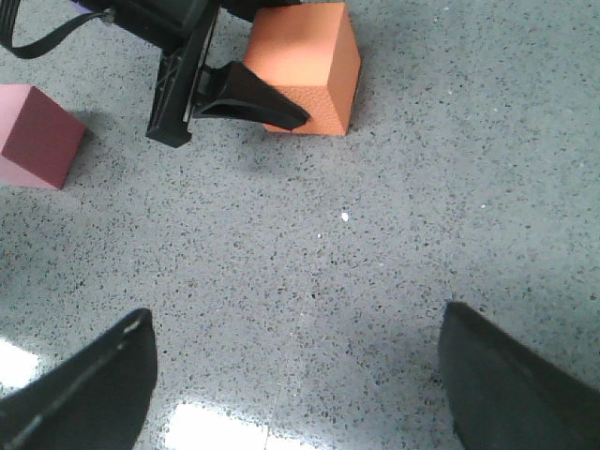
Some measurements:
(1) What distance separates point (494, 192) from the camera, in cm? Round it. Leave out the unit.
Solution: 28
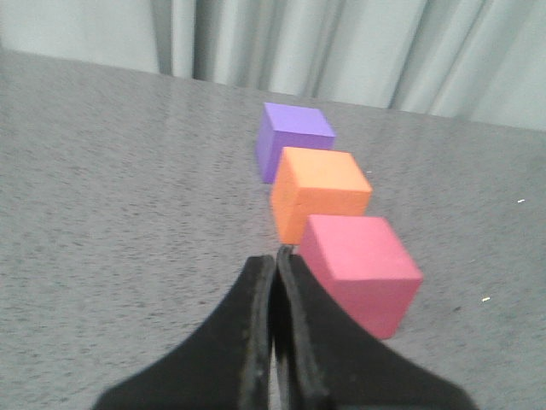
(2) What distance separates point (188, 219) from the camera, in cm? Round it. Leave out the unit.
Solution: 35
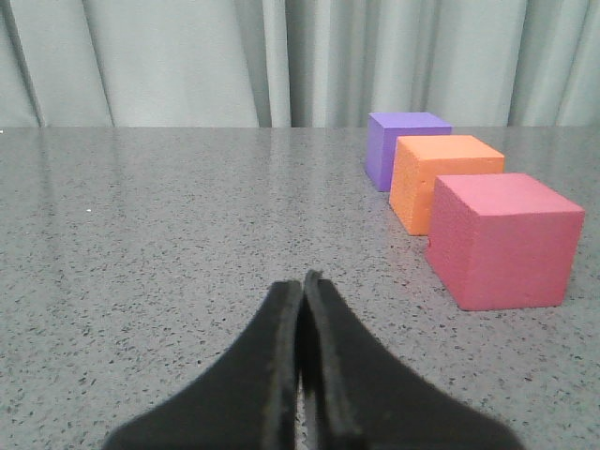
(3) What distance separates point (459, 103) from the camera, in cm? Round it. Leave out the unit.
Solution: 65
